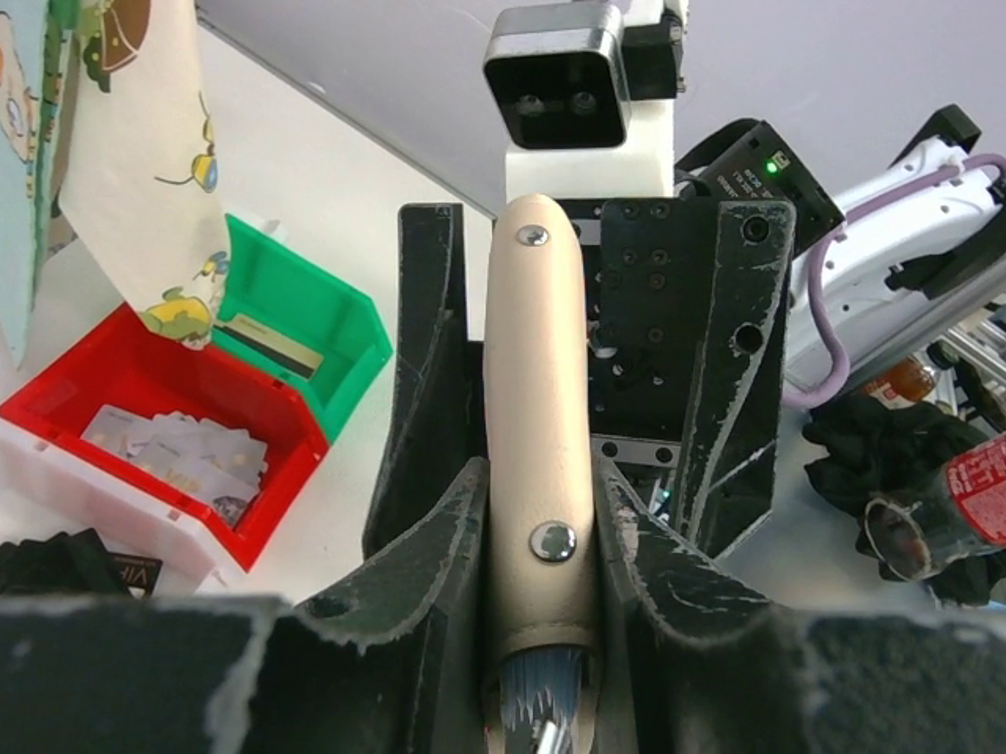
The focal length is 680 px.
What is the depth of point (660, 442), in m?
0.23
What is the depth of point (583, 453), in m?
0.12
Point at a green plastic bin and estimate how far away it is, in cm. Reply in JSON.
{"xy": [286, 297], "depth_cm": 61.0}
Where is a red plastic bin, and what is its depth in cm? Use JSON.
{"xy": [129, 369], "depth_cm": 53.0}
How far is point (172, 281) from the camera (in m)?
0.38
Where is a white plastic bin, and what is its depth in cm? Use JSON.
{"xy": [8, 490], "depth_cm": 45.8}
